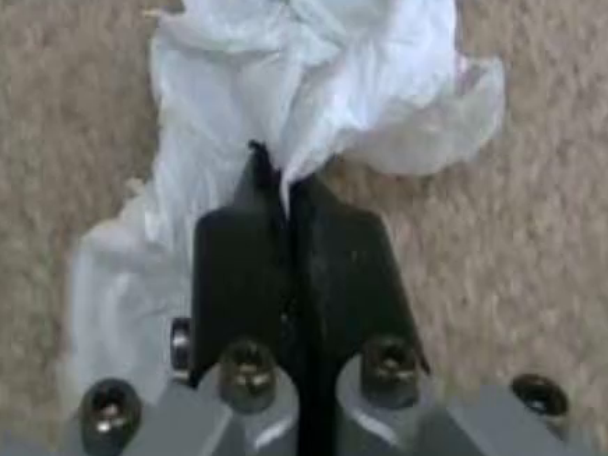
viewer distance to the crumpled white tissue at pixel (311, 57)	12.9 centimeters.
range to the point at (430, 45)	12.9 centimeters.
the point at (430, 45) → the crumpled white tissue at pixel (311, 57) length	2.2 centimeters.
